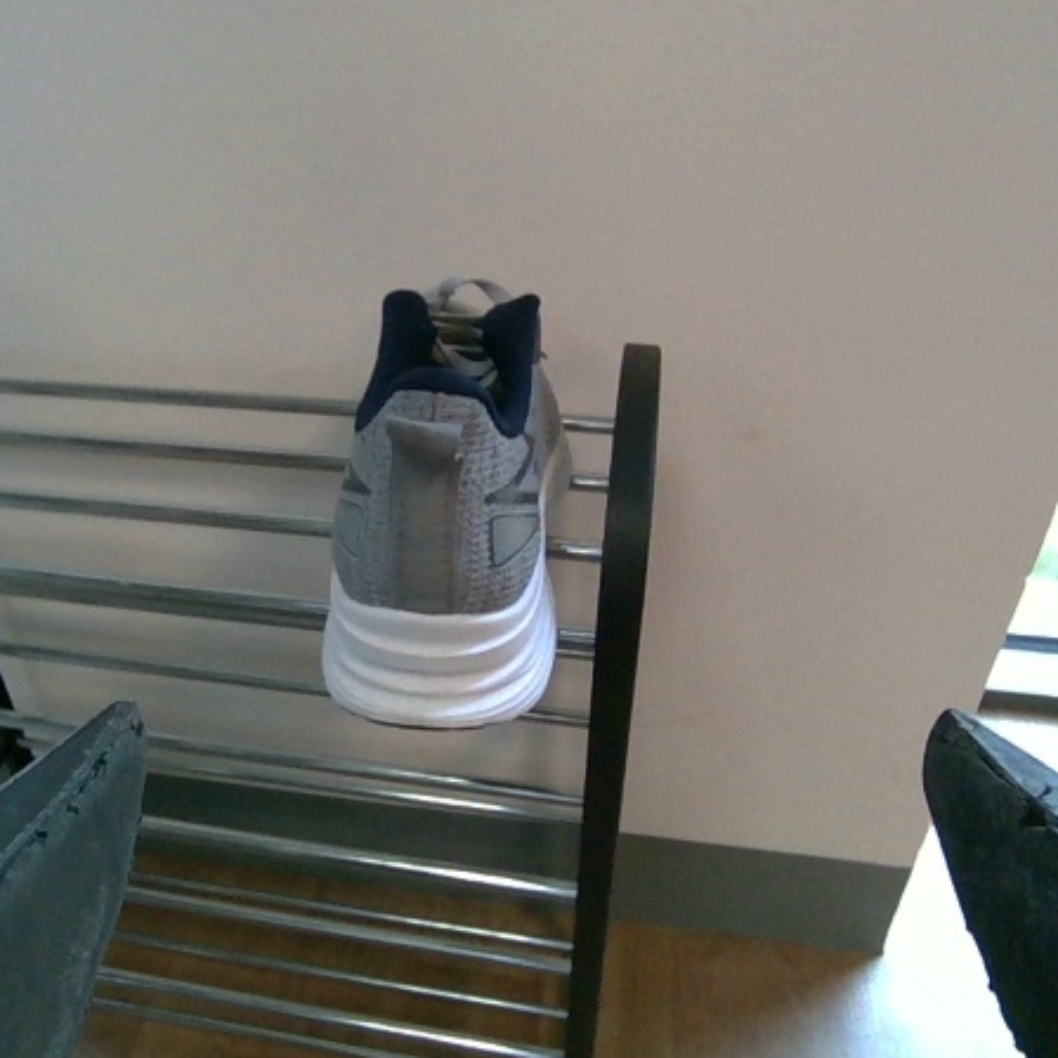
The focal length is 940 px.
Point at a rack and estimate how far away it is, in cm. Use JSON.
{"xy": [324, 919], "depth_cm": 82.6}
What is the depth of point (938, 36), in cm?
44.1
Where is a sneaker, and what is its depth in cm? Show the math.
Position in the image: (440, 641)
Opposite edges: (341, 494), (546, 512)
Apparent size = sqrt((546 - 341)**2 + (512 - 494)**2) = 206 px
True size ~ 7.1 cm
Depth = focal length * true size / apparent size = 940 * 7.1 / 206 = 32.4 cm
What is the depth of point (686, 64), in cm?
46.2
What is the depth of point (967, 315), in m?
0.507
